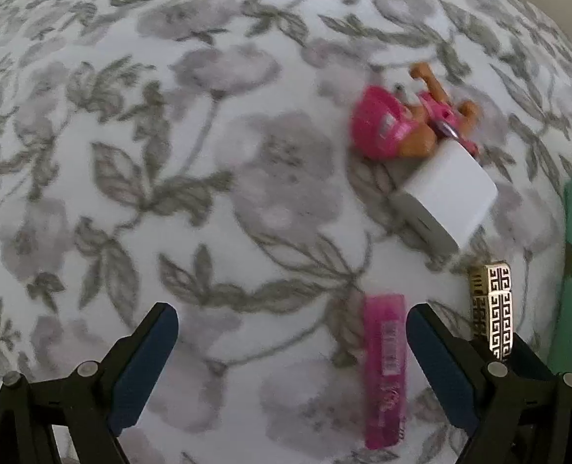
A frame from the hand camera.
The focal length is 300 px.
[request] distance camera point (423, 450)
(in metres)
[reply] About 0.120 metres.
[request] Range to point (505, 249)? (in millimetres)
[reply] Around 142 millimetres.
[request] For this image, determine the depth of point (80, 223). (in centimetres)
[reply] Looks like 14.0 centimetres.
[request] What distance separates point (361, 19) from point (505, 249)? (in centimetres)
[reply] Around 18.0 centimetres.
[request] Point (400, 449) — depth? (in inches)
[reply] Somewhere near 4.8 inches.
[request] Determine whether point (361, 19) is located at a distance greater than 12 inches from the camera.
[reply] No
